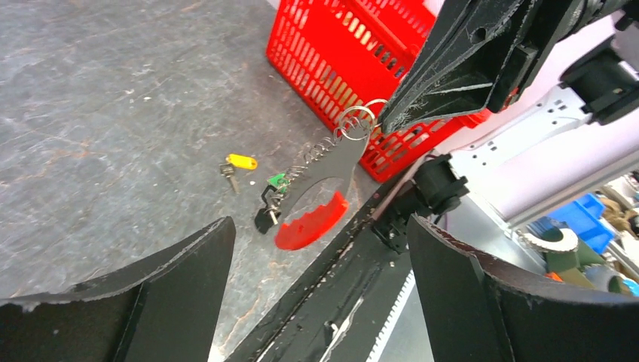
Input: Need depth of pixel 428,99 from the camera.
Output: 22.3 cm.
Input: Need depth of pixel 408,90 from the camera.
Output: 21.5 cm.
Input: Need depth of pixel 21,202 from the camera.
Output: 33.5 cm.
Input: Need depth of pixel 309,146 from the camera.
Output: 62.0 cm.
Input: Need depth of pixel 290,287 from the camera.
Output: 44.0 cm.
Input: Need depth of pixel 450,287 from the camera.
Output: 9.9 cm.
